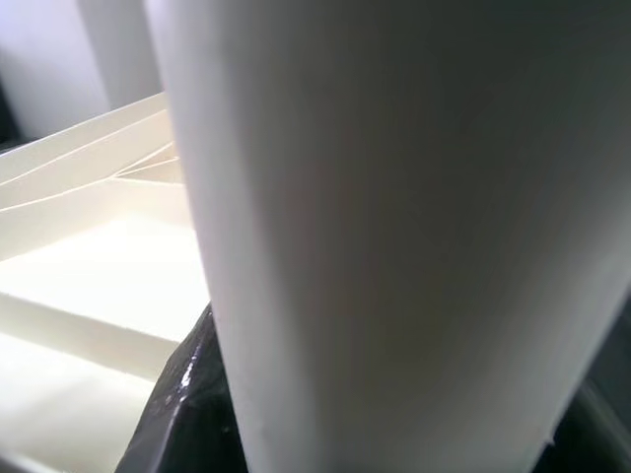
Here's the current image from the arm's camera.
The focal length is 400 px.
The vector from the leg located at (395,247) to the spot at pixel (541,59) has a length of 2.6 cm.
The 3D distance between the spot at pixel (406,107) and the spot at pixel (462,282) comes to 2.4 cm.
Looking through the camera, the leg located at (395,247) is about 5.0 cm away.
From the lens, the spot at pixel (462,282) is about 5.2 cm away.
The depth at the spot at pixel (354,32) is 4.2 cm.
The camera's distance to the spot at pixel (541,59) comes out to 4.2 cm.
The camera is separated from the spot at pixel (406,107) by 4.4 cm.
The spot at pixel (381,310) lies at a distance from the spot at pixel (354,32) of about 3.4 cm.
